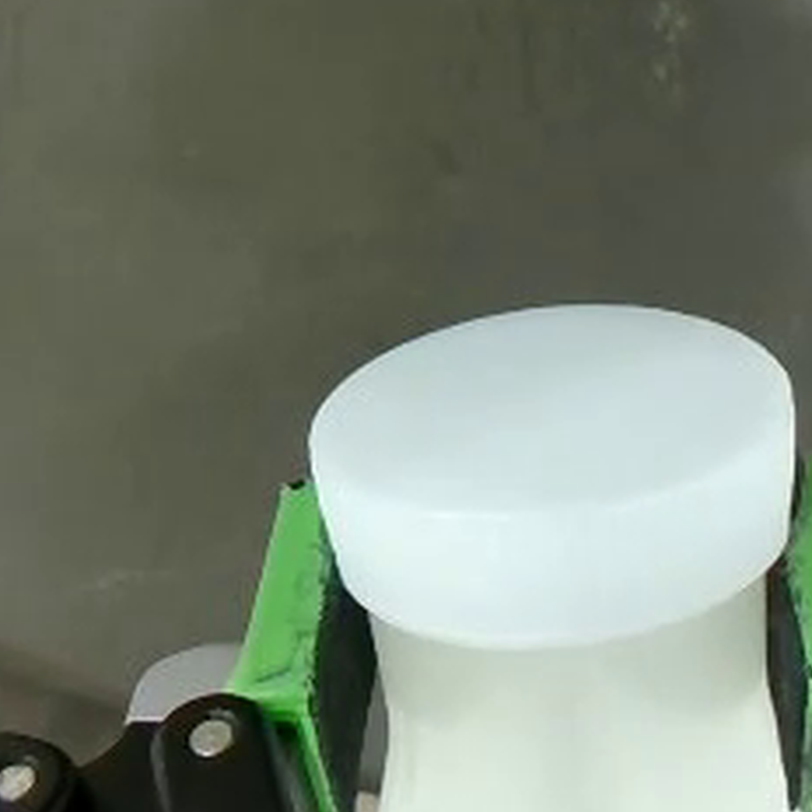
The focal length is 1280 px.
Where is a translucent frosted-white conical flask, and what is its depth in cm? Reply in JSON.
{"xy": [554, 491], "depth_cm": 11.9}
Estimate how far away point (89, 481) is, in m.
0.301
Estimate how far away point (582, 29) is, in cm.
26.0
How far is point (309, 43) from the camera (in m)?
0.260
